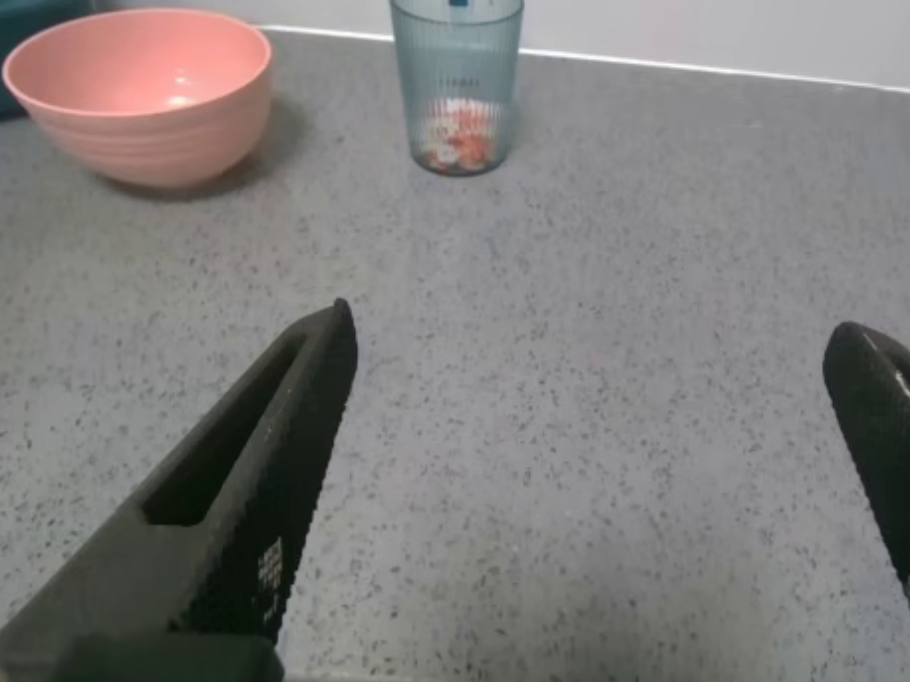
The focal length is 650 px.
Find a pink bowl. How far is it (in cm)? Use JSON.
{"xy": [140, 82], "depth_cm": 44.2}
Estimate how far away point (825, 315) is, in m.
0.392
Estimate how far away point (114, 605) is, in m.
0.065
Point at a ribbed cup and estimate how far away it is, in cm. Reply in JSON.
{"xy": [454, 32], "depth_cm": 38.2}
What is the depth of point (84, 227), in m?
0.399
